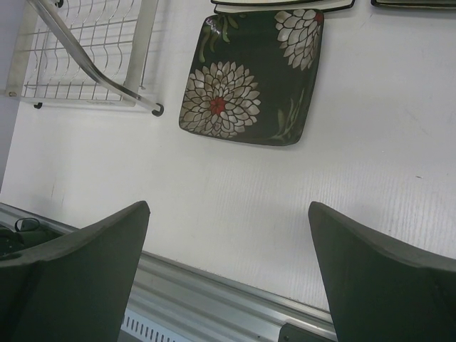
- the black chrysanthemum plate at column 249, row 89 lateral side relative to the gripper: right
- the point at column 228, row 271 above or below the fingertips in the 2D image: below
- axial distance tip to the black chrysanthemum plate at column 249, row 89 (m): 0.278
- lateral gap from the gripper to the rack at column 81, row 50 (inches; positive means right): -7.4
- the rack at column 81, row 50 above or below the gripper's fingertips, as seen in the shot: above
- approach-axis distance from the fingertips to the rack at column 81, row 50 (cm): 26.6
